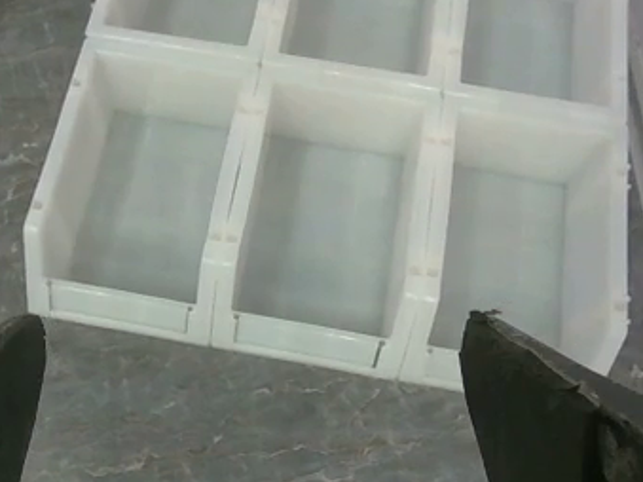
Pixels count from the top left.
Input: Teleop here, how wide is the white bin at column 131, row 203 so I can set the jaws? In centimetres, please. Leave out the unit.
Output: 12
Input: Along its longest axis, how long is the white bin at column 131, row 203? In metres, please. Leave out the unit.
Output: 0.18
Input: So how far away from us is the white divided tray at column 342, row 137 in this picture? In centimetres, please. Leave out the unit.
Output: 54
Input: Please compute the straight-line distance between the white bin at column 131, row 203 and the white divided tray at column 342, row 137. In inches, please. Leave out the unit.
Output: 6
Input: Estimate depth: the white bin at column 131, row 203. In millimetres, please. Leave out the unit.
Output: 537
